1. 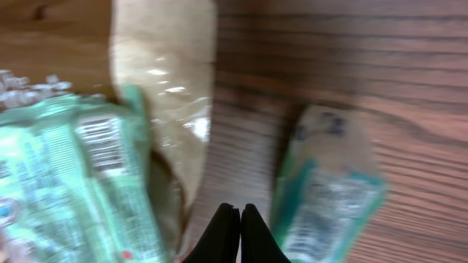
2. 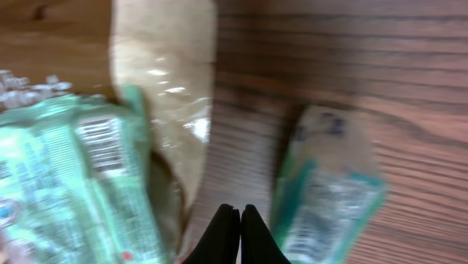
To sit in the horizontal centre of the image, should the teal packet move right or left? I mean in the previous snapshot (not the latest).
left

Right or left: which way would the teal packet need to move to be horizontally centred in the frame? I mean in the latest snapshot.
left

